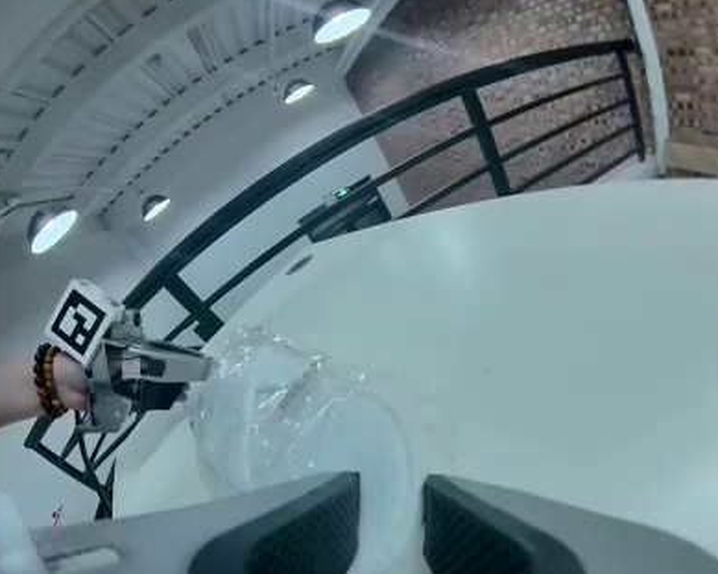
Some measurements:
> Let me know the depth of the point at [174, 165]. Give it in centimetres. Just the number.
478.8
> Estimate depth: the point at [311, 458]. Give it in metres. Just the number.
0.158
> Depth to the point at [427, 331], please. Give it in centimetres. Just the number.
20.3
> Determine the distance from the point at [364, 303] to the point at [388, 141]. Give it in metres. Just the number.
5.918
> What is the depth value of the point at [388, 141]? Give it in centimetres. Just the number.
540.7
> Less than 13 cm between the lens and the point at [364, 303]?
No.
